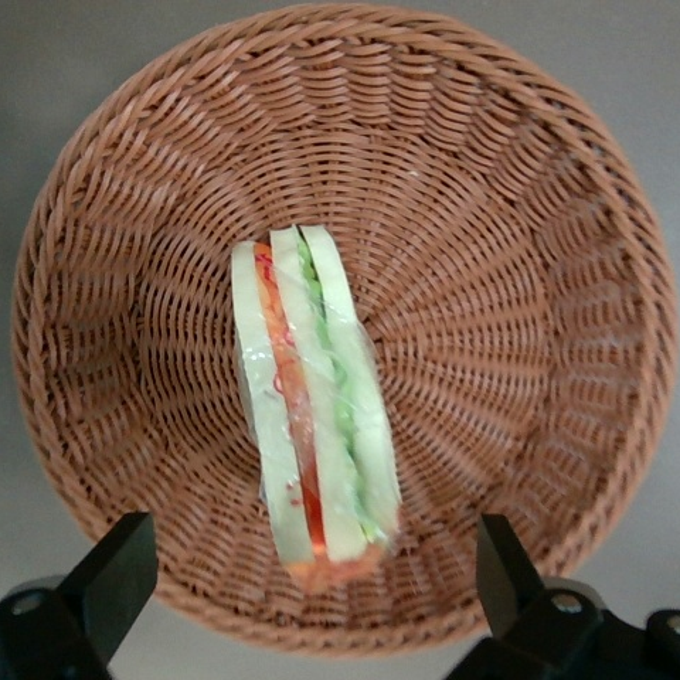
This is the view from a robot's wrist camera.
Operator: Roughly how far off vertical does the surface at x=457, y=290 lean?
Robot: 86°
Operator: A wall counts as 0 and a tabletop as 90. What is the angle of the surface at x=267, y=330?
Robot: 50°
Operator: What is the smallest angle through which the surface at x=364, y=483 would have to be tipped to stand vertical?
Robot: 43°
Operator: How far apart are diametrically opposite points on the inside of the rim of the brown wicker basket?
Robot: 27.3 centimetres
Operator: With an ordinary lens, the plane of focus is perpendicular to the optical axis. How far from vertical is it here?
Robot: 81°
